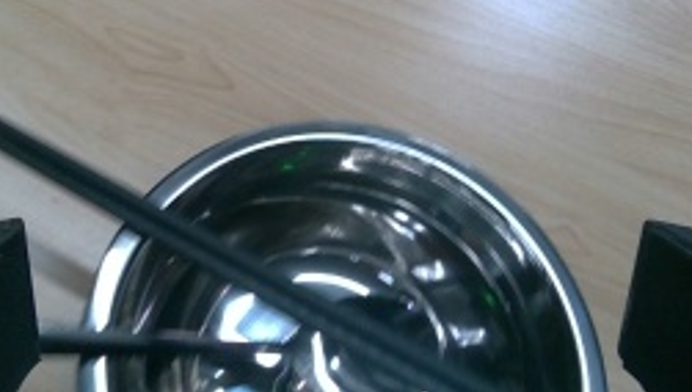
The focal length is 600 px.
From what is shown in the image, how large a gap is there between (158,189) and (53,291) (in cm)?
6.4

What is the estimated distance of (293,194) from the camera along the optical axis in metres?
0.19

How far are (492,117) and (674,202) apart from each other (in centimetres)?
8.2

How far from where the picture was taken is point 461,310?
0.20 metres

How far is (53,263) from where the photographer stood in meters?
0.19

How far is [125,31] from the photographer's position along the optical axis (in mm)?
246

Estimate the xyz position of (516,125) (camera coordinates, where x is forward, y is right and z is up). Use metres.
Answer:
(0.267, 0.072, 0.030)

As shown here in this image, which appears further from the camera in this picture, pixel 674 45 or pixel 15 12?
pixel 674 45

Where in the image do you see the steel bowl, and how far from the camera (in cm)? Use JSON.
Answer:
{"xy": [144, 327], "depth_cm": 15.6}

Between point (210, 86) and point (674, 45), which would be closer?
point (210, 86)

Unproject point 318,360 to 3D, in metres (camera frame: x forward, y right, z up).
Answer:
(0.185, -0.009, -0.051)

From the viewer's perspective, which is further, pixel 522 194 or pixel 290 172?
pixel 522 194

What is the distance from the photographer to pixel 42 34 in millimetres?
236

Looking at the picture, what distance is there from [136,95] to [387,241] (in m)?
0.12

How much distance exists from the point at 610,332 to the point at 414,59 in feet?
0.44

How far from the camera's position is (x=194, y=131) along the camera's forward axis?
0.23m

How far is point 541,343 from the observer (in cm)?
17.7

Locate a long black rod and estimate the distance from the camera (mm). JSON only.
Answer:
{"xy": [238, 266], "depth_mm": 154}

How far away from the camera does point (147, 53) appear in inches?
9.57
